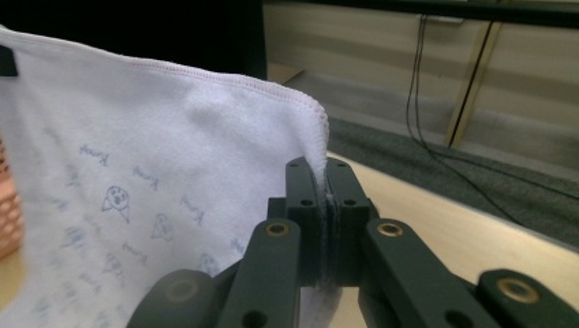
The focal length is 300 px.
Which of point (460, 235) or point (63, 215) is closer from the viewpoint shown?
point (63, 215)

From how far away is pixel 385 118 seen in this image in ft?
5.51

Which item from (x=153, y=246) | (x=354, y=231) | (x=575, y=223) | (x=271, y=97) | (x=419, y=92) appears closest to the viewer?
(x=354, y=231)

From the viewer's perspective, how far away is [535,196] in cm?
119.6

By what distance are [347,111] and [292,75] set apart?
0.58 metres

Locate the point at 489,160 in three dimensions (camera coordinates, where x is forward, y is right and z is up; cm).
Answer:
(136.1, 92.6, 1.4)

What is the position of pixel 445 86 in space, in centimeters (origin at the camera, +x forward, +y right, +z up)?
(130.8, 69.5, 34.0)

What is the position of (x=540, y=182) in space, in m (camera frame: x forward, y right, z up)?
(1.242, 1.059, -0.080)

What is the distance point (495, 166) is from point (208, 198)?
59.72 inches

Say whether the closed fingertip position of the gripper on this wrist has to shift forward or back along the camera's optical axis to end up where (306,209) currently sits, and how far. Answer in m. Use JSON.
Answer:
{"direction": "back", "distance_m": 0.033}

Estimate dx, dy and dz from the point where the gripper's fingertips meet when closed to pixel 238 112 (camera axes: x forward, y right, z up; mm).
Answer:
(54, -37, 35)

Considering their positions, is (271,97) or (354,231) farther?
(271,97)

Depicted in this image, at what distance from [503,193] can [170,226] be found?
4.638 feet

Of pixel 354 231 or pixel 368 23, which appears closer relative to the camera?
pixel 354 231

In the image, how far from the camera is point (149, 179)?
7.80 inches

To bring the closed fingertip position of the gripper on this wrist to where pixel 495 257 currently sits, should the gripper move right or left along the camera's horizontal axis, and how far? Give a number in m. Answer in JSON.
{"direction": "right", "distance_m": 0.228}

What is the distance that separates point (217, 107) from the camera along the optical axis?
169 mm

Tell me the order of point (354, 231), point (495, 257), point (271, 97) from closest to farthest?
1. point (354, 231)
2. point (271, 97)
3. point (495, 257)

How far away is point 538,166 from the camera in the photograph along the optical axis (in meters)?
1.30

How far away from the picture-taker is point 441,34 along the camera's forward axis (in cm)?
119.3

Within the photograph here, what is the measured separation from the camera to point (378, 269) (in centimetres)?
6.3

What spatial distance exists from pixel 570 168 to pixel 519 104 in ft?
1.28

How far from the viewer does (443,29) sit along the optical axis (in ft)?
3.87

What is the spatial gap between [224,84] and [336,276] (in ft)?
0.42

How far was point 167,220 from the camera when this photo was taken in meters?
0.20

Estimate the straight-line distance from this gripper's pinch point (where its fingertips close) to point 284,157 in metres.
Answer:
0.04

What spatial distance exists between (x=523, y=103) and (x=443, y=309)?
147.8cm
